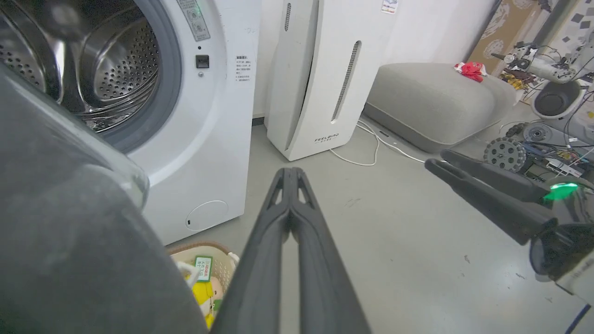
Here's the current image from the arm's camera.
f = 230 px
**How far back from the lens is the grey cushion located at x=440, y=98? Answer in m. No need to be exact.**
1.10m.

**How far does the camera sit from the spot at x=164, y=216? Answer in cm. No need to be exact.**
52cm.

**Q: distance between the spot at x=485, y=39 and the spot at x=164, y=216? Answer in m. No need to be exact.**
2.38m.

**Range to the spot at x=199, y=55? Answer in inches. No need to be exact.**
15in.

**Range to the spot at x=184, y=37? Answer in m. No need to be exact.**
0.35m.

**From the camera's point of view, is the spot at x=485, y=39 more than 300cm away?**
Nope.

